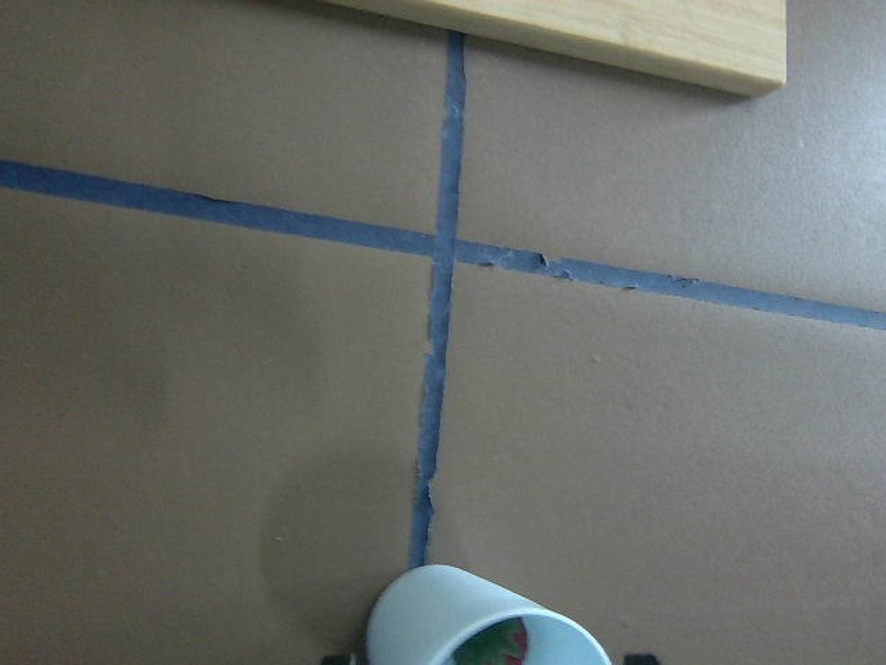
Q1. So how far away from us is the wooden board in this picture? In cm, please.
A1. The wooden board sits about 32.3 cm away.

